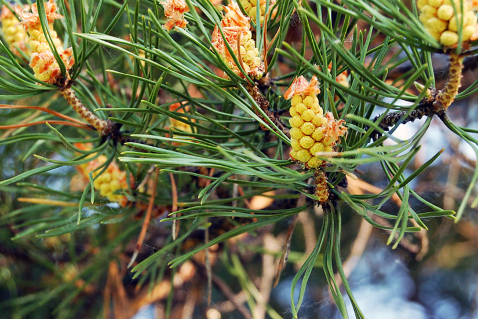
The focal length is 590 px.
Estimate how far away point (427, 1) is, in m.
0.17
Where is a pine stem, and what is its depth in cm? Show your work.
Location: (451, 82)
Edge pixels: (444, 108), (460, 54)
Apparent size = √((460 − 444)² + (108 − 54)²) = 56 px
Actual size ≈ 1.8 cm
Distance = focal length × actual size / apparent size = 590 × 1.8 / 56 = 19.0 cm
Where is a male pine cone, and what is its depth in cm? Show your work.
Location: (310, 123)
Edge pixels: (301, 76), (318, 167)
Apparent size = √((318 − 301)² + (167 − 76)²) = 93 px
Actual size ≈ 3.0 cm
Distance = focal length × actual size / apparent size = 590 × 3.0 / 93 = 19.0 cm
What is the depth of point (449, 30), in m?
0.17
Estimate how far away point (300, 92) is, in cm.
19.2
